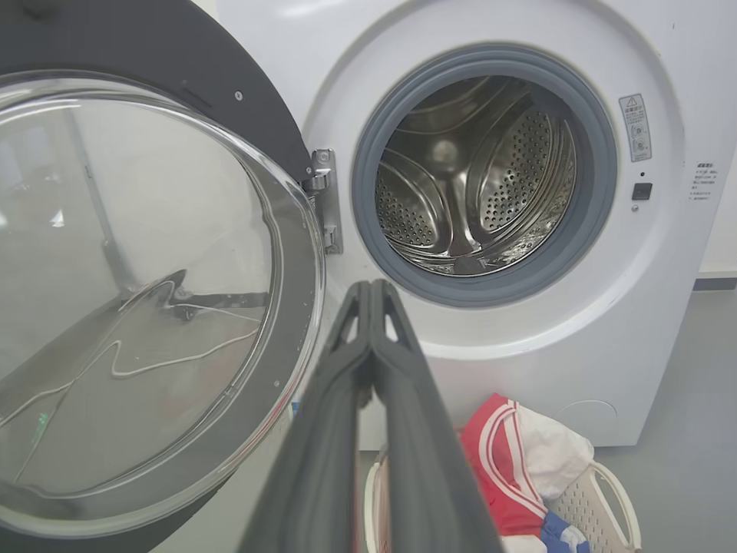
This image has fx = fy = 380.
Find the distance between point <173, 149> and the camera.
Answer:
Around 28 centimeters.
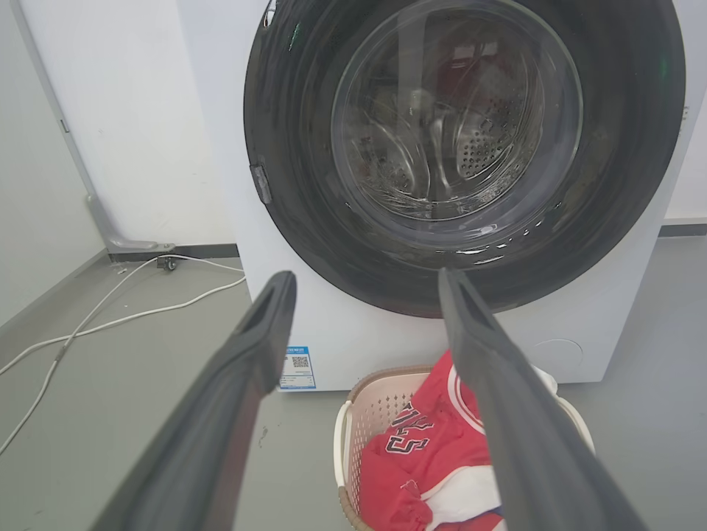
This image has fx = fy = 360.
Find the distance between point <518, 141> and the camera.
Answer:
Around 46 centimeters.
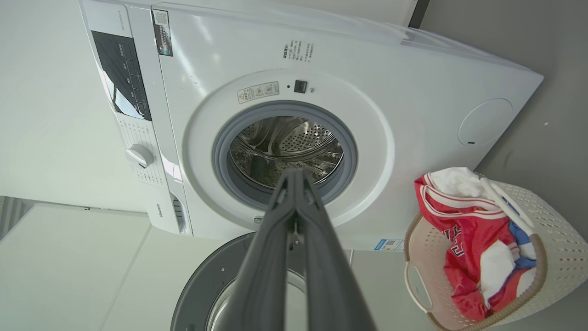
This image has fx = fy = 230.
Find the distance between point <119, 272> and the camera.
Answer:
Around 120 centimeters.
